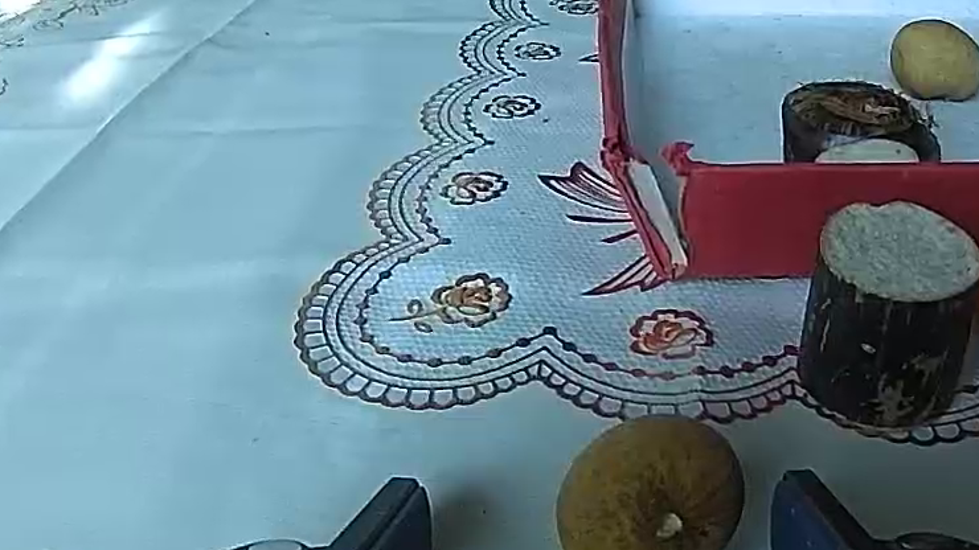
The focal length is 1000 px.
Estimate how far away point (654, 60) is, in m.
0.340
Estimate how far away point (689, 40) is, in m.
0.357
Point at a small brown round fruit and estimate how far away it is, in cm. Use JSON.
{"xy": [652, 496], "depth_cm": 14.5}
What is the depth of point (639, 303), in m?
0.223
